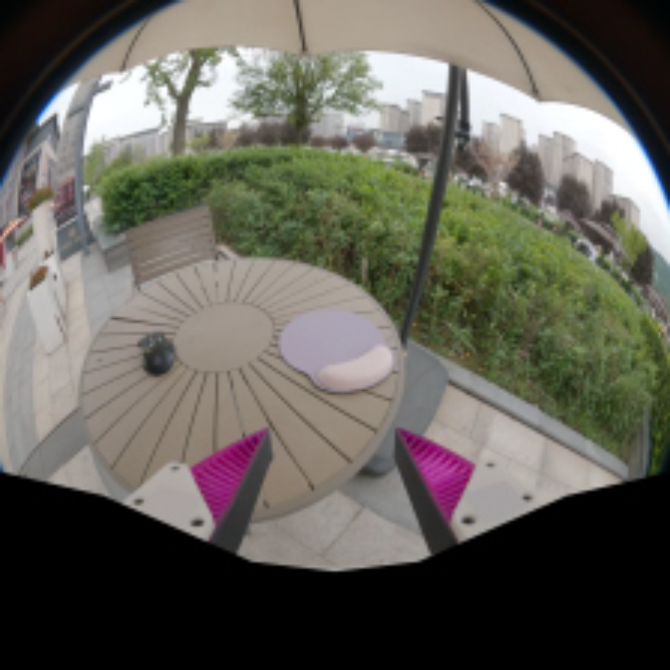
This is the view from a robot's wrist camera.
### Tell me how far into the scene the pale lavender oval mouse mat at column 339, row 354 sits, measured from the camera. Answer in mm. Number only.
546

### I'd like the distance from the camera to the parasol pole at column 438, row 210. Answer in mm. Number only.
861

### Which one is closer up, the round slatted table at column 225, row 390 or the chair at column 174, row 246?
round slatted table

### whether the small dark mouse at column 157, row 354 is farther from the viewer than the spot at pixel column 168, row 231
No

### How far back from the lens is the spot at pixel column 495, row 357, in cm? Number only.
147.8

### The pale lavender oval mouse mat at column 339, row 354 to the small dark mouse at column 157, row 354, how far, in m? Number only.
0.385

